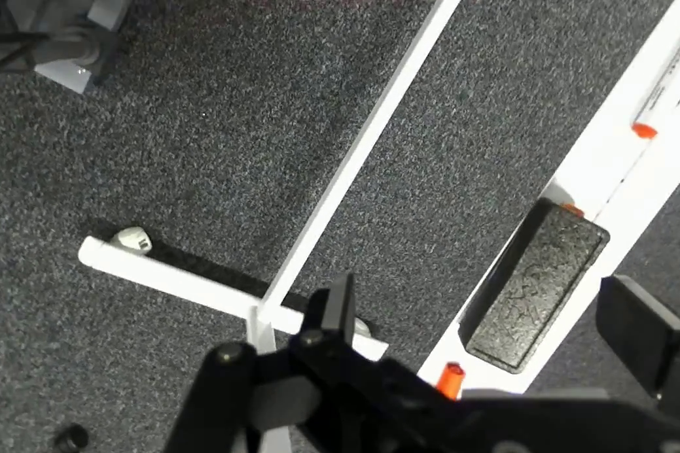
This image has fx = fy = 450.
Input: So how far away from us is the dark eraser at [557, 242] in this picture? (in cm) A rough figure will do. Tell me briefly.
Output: The distance from the camera to the dark eraser at [557, 242] is 31 centimetres.
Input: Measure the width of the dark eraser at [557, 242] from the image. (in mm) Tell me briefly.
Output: The width of the dark eraser at [557, 242] is 56 millimetres.
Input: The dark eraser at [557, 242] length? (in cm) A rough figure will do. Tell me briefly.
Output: Measured end to end, the dark eraser at [557, 242] is approximately 12 centimetres.
